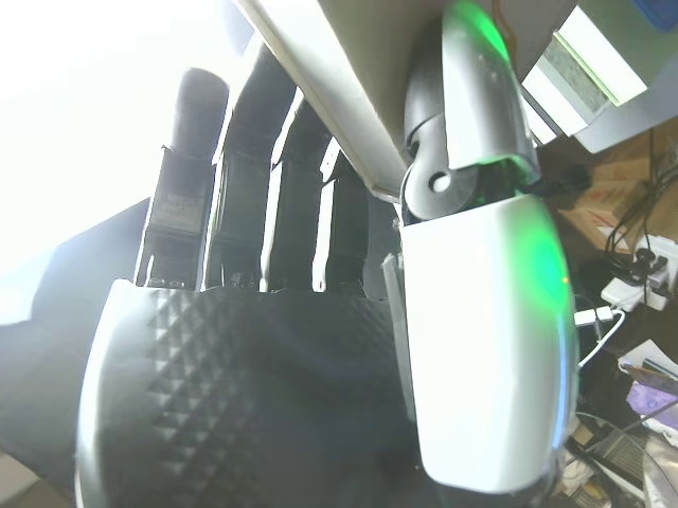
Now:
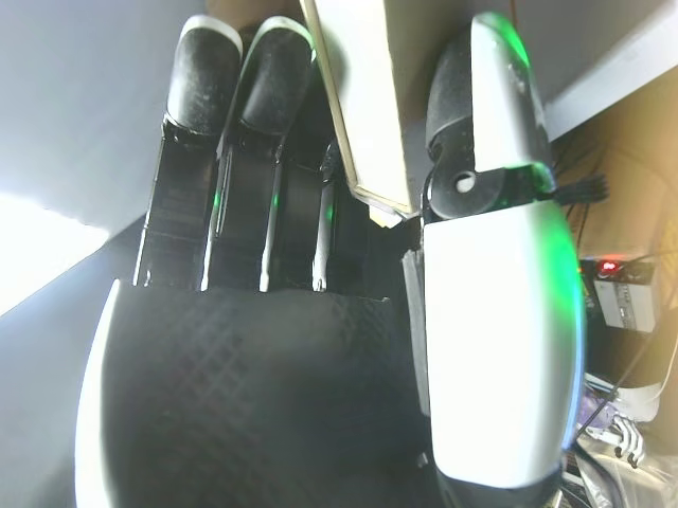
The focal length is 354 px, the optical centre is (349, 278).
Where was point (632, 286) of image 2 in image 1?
out of view
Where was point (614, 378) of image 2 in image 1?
out of view
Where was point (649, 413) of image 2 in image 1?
out of view
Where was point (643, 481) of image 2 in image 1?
out of view
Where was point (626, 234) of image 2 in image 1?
out of view
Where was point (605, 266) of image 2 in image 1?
out of view
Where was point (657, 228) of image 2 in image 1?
out of view
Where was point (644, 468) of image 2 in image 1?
out of view
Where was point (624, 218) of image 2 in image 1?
out of view
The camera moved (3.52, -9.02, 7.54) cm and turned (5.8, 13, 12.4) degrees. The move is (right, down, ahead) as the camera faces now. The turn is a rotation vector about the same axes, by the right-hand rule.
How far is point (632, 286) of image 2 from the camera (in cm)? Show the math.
Match in image 1: out of view, so can't triangulate
Estimated depth ≈ 65.5 cm
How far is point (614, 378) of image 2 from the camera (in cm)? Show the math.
Match in image 1: out of view, so can't triangulate
Estimated depth ≈ 84.5 cm
